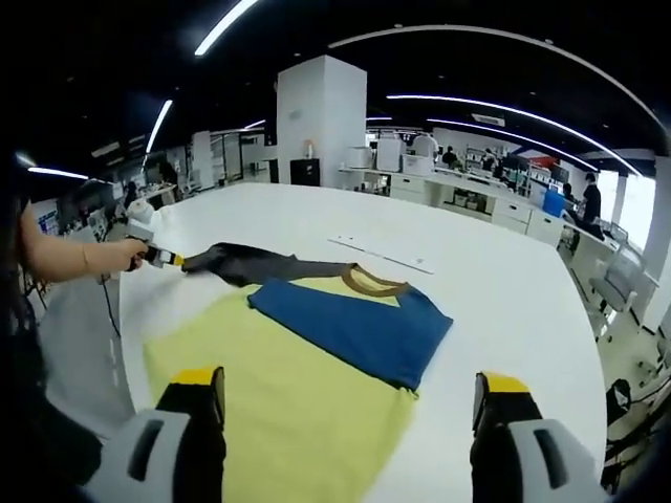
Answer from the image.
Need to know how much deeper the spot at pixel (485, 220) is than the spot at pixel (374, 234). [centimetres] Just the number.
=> 290.2
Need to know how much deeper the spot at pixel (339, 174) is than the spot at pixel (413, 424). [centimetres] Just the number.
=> 264.0
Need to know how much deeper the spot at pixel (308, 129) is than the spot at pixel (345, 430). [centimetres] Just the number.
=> 229.3
